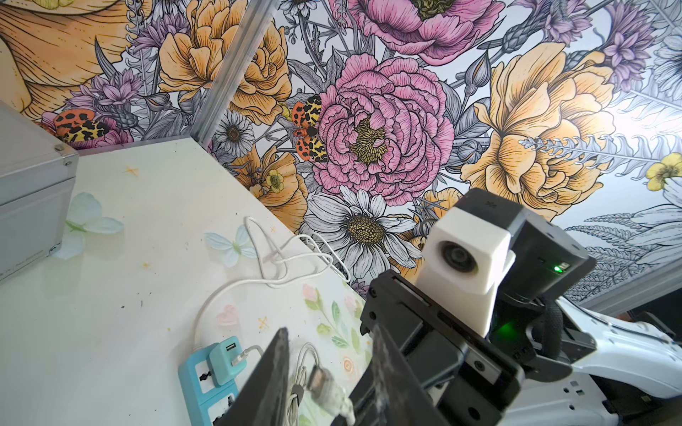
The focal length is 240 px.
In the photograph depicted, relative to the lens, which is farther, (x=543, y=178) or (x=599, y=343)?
(x=543, y=178)

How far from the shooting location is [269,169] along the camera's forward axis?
27.30 inches

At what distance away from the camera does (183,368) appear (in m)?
0.309

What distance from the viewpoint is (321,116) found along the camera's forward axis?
1.996 feet

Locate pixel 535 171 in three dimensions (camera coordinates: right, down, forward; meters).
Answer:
(0.454, -0.073, 0.537)

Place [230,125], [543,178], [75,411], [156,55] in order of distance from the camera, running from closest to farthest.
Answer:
[75,411], [156,55], [543,178], [230,125]

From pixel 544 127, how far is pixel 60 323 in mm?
844

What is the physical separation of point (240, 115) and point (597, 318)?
781 mm

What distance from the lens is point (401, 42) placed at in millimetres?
513

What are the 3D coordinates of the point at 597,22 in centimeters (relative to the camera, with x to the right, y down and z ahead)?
(47.7, -30.9, 43.0)

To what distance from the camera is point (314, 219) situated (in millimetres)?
714

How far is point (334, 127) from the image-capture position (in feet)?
1.999

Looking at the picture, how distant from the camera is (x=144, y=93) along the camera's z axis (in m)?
0.471

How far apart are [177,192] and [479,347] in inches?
21.94

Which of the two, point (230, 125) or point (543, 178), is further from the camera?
point (230, 125)

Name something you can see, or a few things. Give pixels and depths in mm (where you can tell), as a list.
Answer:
- teal adapter (225,359): 295 mm
- USB plug (321,379)
- teal power strip (207,390): 302 mm

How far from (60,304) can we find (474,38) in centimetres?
77.2

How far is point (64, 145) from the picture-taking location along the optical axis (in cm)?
24.4
